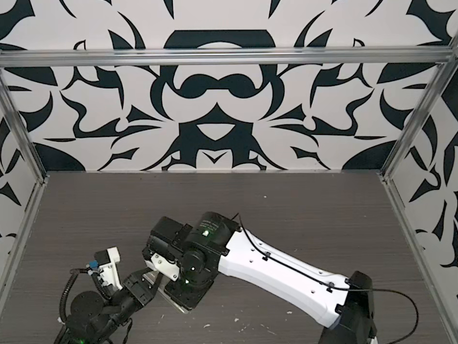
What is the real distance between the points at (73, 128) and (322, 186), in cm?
83.0
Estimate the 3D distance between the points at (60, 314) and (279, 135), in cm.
84.1
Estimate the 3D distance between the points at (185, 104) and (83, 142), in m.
0.360
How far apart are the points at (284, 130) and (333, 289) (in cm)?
74.5
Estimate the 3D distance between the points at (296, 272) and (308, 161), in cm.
81.4
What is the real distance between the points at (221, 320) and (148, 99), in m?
0.645
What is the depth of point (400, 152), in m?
1.184
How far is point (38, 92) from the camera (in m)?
1.034
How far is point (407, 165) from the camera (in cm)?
118.0
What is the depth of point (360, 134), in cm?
116.8
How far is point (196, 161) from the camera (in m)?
1.239
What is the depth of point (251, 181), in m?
1.253
